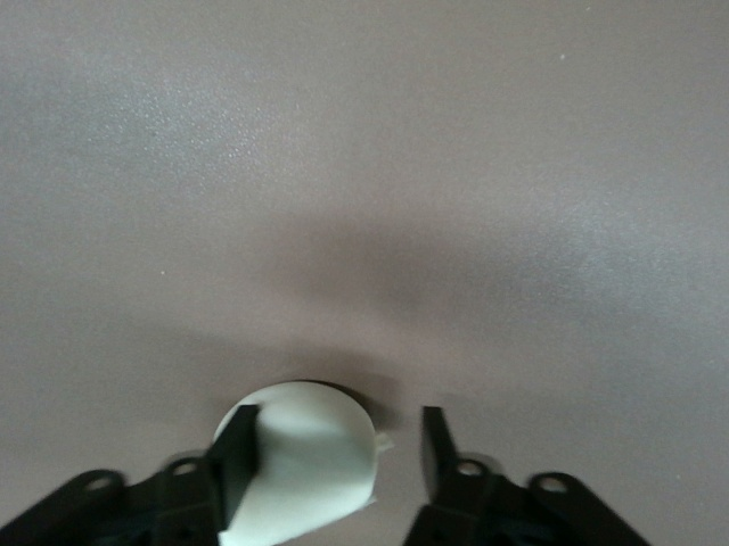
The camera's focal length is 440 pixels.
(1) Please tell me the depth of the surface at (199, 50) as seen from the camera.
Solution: 14.5 centimeters
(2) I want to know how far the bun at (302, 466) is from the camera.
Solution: 13.6 centimeters
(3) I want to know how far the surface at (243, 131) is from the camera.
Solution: 15.0 centimeters
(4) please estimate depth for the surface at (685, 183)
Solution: 16.1 centimeters
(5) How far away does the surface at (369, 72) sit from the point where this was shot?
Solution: 14.9 centimeters
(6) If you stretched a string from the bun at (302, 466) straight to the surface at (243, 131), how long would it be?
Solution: 11.2 centimeters
